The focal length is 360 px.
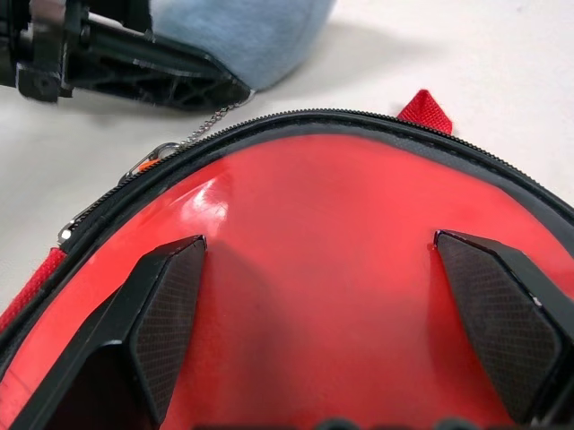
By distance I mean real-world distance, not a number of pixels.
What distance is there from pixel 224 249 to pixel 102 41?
88 mm

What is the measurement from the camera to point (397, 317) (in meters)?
0.094

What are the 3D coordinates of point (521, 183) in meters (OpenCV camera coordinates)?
(0.079, -0.011, 0.116)

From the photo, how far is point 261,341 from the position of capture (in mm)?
92

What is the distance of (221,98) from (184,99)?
17 millimetres

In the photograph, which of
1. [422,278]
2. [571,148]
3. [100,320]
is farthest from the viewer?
[571,148]

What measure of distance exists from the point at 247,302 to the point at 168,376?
3.0 centimetres

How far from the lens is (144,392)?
63mm

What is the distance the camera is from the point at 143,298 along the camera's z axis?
0.065 metres

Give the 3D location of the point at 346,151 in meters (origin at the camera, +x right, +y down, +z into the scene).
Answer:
(0.022, -0.022, 0.121)

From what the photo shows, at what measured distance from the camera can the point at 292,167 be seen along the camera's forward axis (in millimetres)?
117

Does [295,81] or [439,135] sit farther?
[295,81]

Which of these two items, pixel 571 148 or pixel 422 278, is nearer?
pixel 422 278

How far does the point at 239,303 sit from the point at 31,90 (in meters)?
0.114

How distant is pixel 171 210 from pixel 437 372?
8.5 cm

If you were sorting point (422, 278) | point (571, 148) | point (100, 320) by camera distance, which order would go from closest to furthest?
1. point (100, 320)
2. point (422, 278)
3. point (571, 148)

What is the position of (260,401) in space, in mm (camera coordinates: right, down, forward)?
(-5, 46, 86)

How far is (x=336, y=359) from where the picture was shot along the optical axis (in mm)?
89

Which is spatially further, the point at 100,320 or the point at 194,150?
the point at 194,150

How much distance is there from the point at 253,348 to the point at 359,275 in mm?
35

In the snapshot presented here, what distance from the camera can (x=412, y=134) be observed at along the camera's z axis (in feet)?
0.403

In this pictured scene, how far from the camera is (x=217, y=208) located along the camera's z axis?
4.34 inches

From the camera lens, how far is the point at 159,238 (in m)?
0.104
